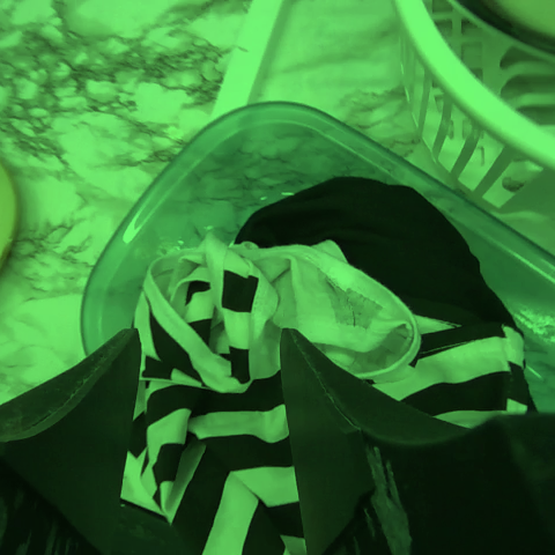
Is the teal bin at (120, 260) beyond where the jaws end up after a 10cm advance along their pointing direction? Yes.
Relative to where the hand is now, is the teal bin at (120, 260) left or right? left
